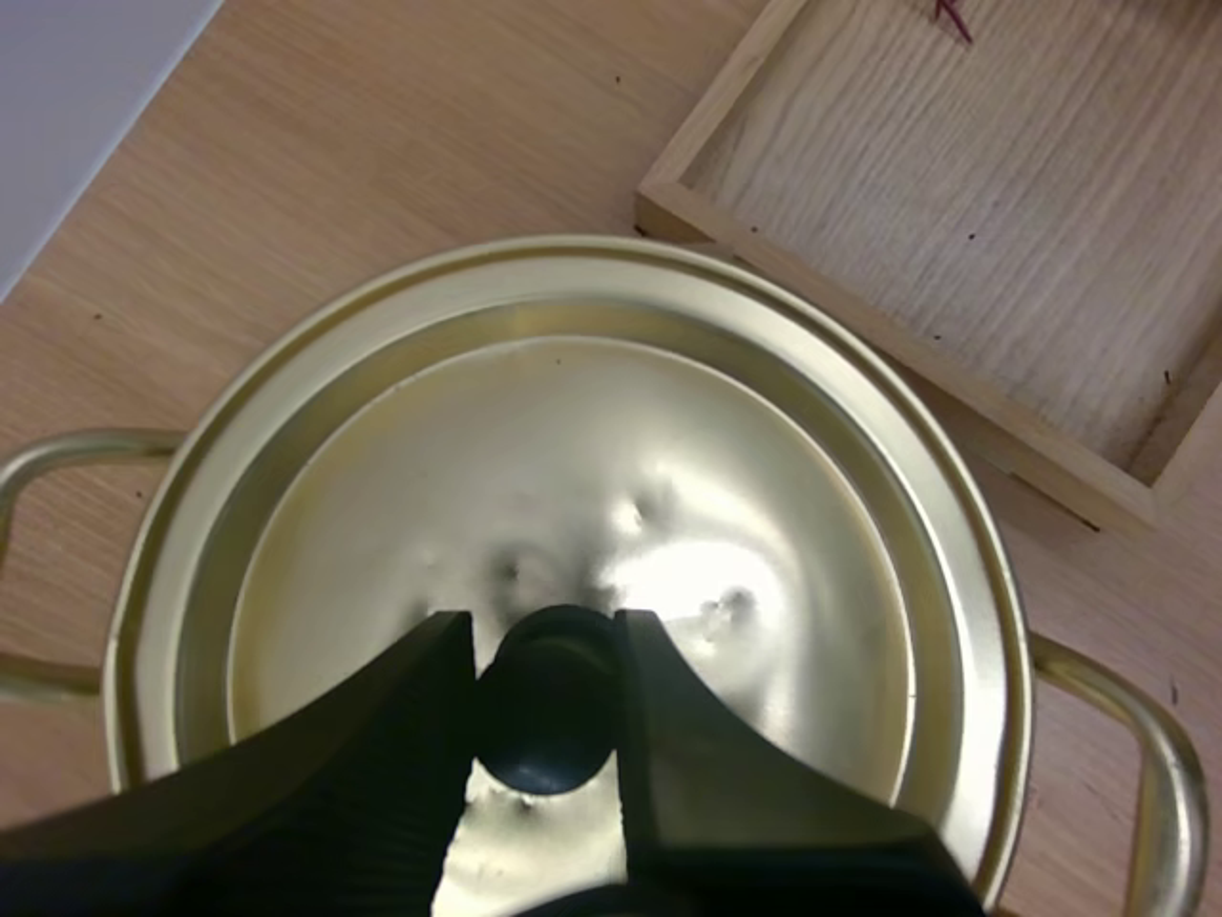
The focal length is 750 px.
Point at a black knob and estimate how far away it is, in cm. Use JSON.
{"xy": [547, 713], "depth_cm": 11.8}
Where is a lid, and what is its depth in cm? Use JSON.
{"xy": [631, 480], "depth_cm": 14.5}
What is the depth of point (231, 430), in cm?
14.2
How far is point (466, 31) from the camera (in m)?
0.227
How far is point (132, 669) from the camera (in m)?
0.139
